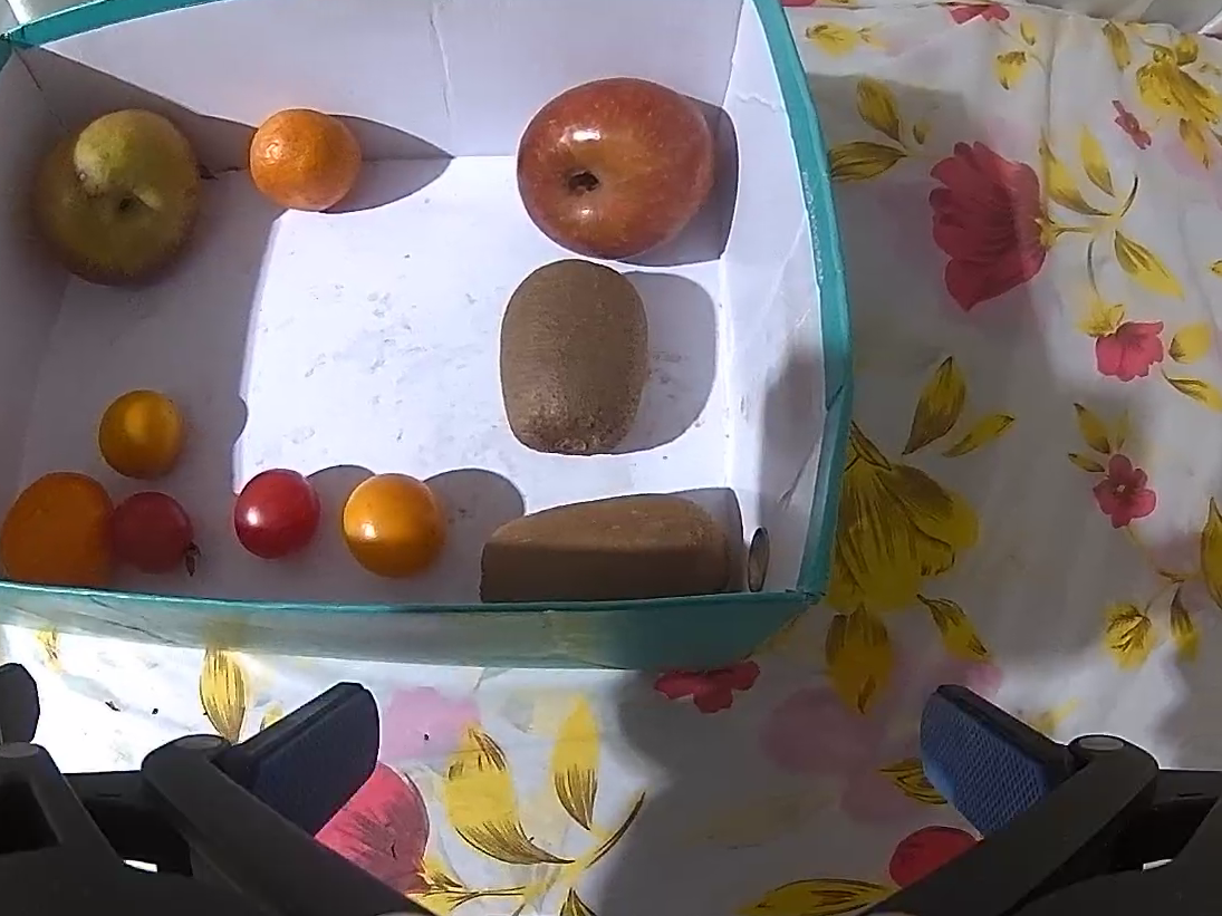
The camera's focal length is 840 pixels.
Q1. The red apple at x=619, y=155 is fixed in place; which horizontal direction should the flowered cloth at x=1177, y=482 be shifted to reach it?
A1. left

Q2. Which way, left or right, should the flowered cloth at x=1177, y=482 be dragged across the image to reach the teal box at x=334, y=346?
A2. left

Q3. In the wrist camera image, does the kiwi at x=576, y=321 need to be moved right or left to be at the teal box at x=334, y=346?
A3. left

